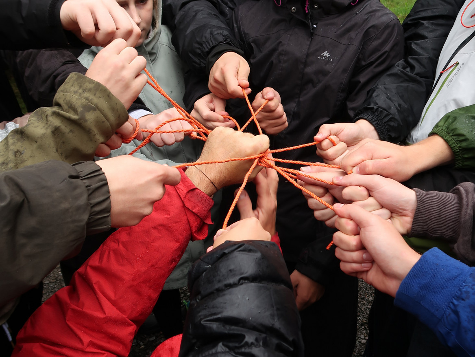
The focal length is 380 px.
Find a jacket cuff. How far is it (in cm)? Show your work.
Pixel: (95, 196)
Edges: (90, 161), (102, 231)
Size in pixels = √((102 − 90)² + (231 − 161)²) = 71 px
Physical size ≈ 10.0 cm
Depth = focal length × physical size ÷ size in pixels = 380 × 10.0 ÷ 71 = 53.5 cm
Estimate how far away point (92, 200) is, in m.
0.525
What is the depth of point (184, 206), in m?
0.713
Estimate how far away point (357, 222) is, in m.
0.651
